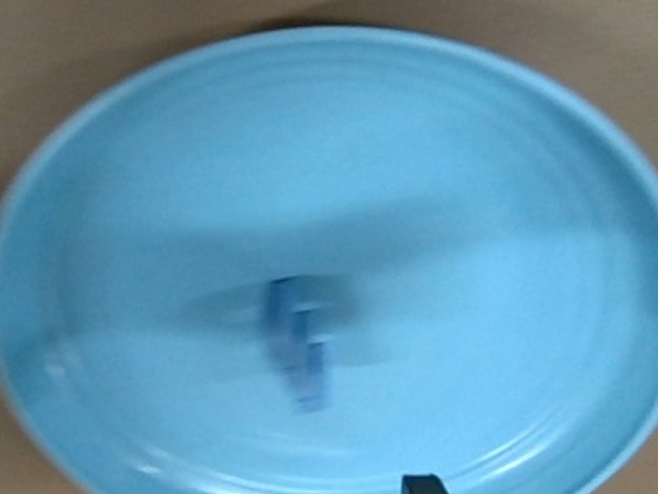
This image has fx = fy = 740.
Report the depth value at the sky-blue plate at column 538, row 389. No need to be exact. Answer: 24 cm
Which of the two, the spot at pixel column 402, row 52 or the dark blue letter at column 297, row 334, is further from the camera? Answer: The dark blue letter at column 297, row 334
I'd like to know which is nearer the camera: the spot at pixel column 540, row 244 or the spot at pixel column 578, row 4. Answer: The spot at pixel column 578, row 4
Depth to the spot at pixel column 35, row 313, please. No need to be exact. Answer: 22 cm
